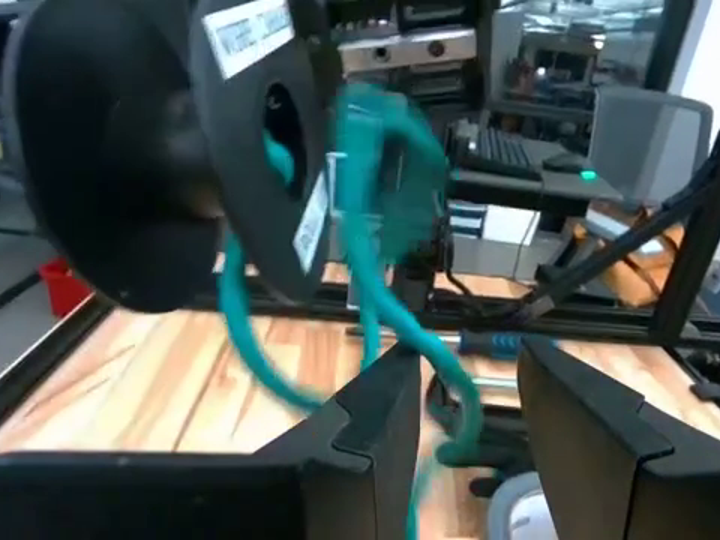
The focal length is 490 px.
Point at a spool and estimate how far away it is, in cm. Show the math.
Position in the image: (135, 180)
Edge pixels: (12, 156), (312, 156)
Span in the image = 312 - 12 = 300 px
Real span ~ 5.5 cm
Distance = focal length * real span / span in the image = 490 * 5.5 / 300 = 9.0 cm
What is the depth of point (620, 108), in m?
1.456
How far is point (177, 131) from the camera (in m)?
0.100
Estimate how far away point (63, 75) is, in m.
0.083
